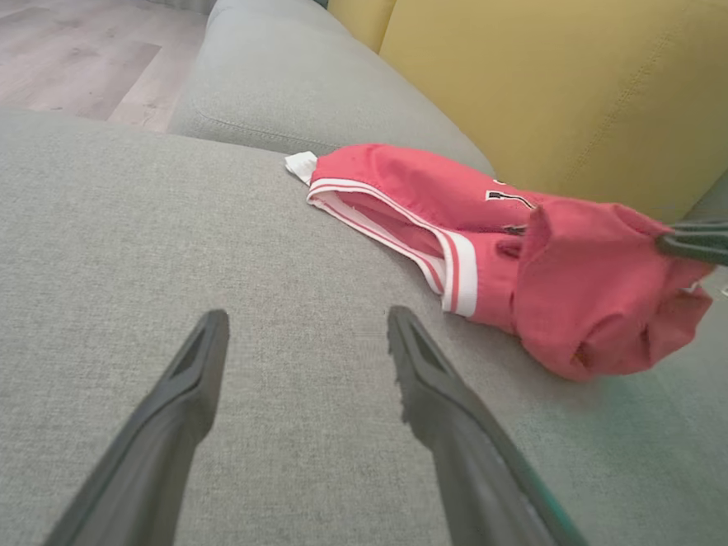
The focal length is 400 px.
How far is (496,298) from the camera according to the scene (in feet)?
0.819

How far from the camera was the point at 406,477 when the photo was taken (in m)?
0.181

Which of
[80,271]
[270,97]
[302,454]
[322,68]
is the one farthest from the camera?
[322,68]

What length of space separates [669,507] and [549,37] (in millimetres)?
772

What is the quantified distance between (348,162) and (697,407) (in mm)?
306

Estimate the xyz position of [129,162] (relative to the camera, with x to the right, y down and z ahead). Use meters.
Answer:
(-0.189, -0.091, 0.304)

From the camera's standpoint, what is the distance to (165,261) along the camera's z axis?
22.4 cm

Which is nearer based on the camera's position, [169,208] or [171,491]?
[171,491]

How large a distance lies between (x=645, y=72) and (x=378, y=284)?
1.936 feet

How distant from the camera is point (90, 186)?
0.258 meters

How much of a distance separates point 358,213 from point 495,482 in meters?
0.281

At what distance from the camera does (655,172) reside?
0.706 meters

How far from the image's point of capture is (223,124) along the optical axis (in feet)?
1.818

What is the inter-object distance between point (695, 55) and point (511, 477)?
762 millimetres

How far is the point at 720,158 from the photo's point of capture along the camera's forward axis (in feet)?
2.373

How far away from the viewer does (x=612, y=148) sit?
66.9 cm

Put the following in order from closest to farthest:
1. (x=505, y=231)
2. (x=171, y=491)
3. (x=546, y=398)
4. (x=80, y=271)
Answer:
(x=171, y=491)
(x=80, y=271)
(x=546, y=398)
(x=505, y=231)

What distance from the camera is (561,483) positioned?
208mm

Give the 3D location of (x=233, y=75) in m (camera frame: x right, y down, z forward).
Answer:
(-0.218, -0.333, 0.660)

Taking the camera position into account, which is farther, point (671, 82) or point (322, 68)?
point (322, 68)

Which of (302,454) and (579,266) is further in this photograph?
(579,266)

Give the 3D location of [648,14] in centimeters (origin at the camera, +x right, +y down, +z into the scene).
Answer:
(40.1, -36.6, 61.6)
